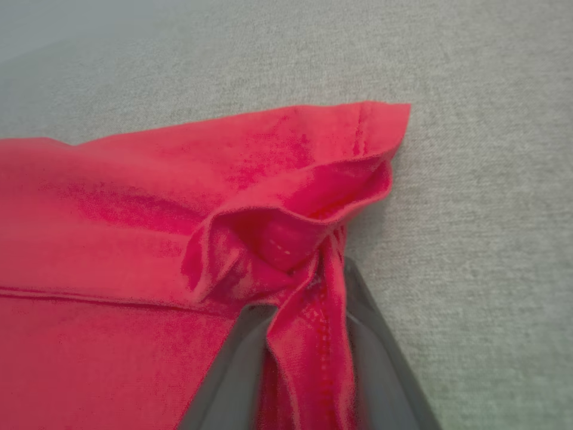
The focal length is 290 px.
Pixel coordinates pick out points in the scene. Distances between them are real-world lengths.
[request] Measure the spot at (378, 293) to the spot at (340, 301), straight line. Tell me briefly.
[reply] Best guess: 1.7 cm.
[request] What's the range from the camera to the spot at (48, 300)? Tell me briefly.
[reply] Depth: 10.6 cm.
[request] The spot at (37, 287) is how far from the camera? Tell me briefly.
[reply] Depth: 10.7 cm.
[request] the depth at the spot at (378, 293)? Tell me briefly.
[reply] It's roughly 8.7 cm from the lens.
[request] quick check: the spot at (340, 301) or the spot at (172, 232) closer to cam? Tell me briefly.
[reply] I'd say the spot at (340, 301).
